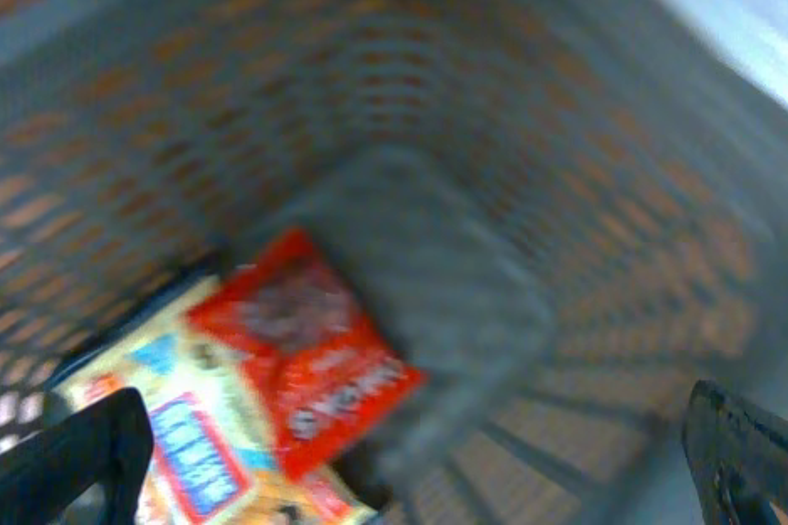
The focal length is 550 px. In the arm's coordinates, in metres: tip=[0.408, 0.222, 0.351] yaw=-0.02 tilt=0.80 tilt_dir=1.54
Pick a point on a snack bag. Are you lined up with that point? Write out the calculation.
Snack bag: at (283, 315)
Spot straight below the gripper: (415, 419)
Error right in the image ≈ -0.104 m
Error up in the image ≈ 0.075 m
Image right, in the arm's axes = (cos(yaw), sin(yaw)) = (cos(-0.02), sin(-0.02)) = (1.000, -0.020)
Image up, in the arm's axes = (-sin(yaw), cos(yaw)) = (0.020, 1.000)
Move = error right * image right + error up * image up = -0.104 * (1.000, -0.020) + 0.075 * (0.020, 1.000) = (-0.102, 0.077) m
Goal = tip + move = (0.408, 0.222) + (-0.102, 0.077) = (0.306, 0.299) m
Distance to move = sqrt((-0.102)^2 + 0.077^2) = 0.128 m
Lined up (within 0.02 m)? 0.128 >= 0.02, so no
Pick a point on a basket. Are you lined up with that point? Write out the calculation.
Basket: at (593, 164)
Spot straight below the gripper: (415, 419)
Error right in the image ≈ 0.095 m
Error up in the image ≈ 0.133 m
Image right, in the arm's axes = (cos(yaw), sin(yaw)) = (cos(-0.02), sin(-0.02)) = (1.000, -0.020)
Image up, in the arm's axes = (-sin(yaw), cos(yaw)) = (0.020, 1.000)
Move = error right * image right + error up * image up = 0.095 * (1.000, -0.020) + 0.133 * (0.020, 1.000) = (0.098, 0.131) m
Goal = tip + move = (0.408, 0.222) + (0.098, 0.131) = (0.506, 0.353) m
Distance to move = sqrt(0.098^2 + 0.131^2) = 0.164 m
Lined up (within 0.02 m)? 0.164 >= 0.02, so no
